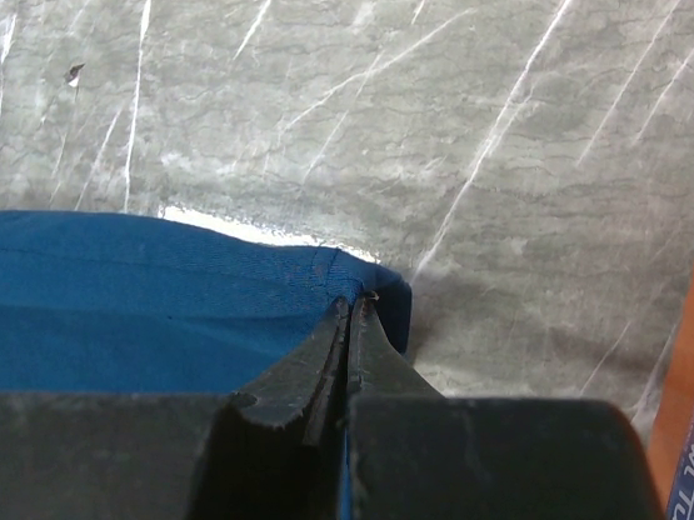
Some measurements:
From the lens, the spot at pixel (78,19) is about 30.5 centimeters away.
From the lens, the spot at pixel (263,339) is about 24.4 centimeters away.
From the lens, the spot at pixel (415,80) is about 24.9 centimeters away.
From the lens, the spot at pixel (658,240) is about 21.6 centimeters away.
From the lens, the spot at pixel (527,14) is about 23.6 centimeters away.
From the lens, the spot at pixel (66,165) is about 30.1 centimeters away.
